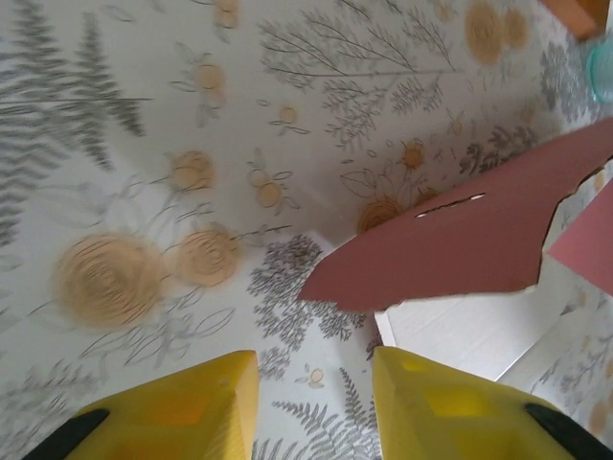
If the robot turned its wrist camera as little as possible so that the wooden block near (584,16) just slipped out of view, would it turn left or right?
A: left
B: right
A: left
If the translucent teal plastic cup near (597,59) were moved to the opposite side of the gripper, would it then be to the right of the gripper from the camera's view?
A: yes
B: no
B: no
